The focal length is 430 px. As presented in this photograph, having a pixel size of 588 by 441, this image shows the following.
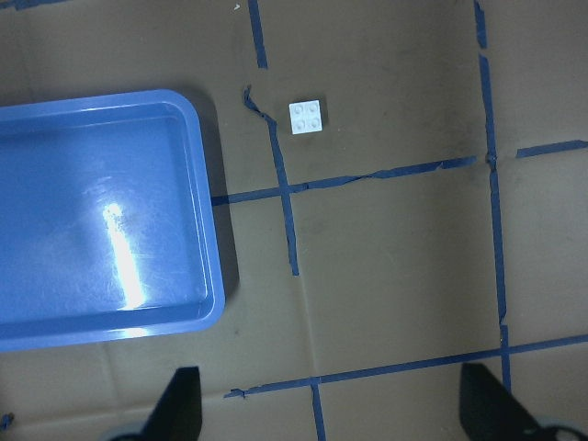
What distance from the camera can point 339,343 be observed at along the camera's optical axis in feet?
1.708

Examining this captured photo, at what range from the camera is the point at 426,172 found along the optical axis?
48.5 centimetres

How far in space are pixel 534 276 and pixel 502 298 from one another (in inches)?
1.80

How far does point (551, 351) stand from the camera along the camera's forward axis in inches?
20.79

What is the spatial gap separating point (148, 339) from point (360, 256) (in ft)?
0.897

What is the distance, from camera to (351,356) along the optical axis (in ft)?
1.719

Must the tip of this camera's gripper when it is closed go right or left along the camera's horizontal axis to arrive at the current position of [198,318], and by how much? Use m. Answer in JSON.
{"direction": "left", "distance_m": 0.121}

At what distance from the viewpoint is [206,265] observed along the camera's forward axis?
495 millimetres

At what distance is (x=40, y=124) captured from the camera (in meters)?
0.455

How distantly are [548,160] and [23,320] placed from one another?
64.0 centimetres

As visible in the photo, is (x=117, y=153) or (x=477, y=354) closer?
(x=117, y=153)

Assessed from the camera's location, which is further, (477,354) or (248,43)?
(477,354)

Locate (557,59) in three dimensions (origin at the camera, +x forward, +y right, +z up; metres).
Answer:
(0.465, 0.286, 0.177)

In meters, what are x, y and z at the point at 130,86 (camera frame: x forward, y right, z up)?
(0.462, -0.179, 0.145)

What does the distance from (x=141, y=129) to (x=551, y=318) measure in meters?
0.531

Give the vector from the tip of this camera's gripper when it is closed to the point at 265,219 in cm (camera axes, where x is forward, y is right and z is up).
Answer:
(33.1, -4.7, 5.9)

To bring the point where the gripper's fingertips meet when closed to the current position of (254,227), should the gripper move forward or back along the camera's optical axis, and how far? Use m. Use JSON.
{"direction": "forward", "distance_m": 0.332}

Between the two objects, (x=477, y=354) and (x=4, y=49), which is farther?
(x=477, y=354)

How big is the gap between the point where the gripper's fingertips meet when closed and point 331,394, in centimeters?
40.7

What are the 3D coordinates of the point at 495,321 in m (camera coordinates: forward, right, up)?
(0.520, 0.243, -0.122)

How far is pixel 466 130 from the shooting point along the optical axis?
0.477 m

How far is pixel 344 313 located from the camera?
0.514 m

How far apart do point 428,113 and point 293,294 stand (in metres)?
0.257

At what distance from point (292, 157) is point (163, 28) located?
19.2cm

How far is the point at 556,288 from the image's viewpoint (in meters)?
0.513
